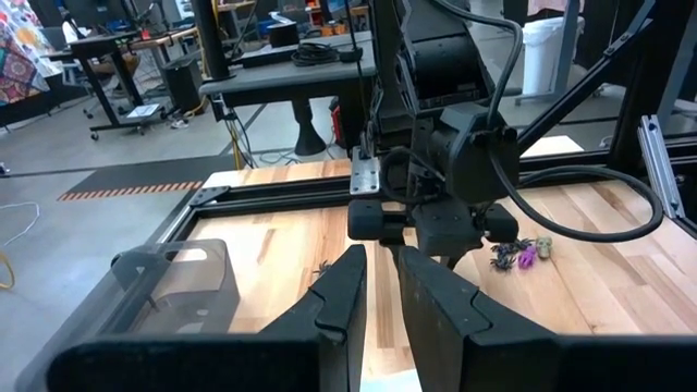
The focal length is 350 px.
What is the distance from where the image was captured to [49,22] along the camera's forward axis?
14.337ft

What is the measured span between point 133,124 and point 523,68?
13.406 feet

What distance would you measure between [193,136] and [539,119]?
367.0 centimetres

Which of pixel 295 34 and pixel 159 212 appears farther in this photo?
pixel 159 212

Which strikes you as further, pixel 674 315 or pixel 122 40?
pixel 122 40

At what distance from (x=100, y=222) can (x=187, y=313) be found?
8.221ft

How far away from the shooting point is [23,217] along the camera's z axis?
2654 mm

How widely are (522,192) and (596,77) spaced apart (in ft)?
0.625

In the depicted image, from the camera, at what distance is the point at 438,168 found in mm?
323

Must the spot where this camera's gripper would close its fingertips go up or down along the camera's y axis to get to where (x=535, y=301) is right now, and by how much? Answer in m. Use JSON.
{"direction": "down", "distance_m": 0.096}

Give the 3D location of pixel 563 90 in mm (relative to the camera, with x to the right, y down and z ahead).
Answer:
(1879, -961, 3098)

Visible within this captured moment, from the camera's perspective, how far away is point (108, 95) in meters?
4.204

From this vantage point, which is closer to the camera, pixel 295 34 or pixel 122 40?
pixel 295 34

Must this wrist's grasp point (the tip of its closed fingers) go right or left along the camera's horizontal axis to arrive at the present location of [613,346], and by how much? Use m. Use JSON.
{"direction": "right", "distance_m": 0.016}

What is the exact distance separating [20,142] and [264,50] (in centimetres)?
501.9

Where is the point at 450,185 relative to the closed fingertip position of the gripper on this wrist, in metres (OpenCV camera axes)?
(0.071, -0.030, 0.182)

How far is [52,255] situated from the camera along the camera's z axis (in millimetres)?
2181

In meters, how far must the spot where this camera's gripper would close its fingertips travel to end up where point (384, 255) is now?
0.390

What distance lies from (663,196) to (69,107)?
22.073ft

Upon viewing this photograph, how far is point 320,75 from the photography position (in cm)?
84.9

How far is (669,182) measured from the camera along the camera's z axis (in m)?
0.487

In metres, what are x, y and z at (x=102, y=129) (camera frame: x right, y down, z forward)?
(-2.887, -0.816, 4.055)

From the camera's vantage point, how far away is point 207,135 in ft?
11.786

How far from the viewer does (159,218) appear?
93.21 inches

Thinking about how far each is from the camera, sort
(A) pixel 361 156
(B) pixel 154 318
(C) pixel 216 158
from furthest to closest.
1. (C) pixel 216 158
2. (A) pixel 361 156
3. (B) pixel 154 318

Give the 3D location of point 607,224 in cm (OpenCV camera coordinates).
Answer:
(35.3, 3.5, 48.3)

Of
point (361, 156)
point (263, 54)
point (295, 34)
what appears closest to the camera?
point (361, 156)
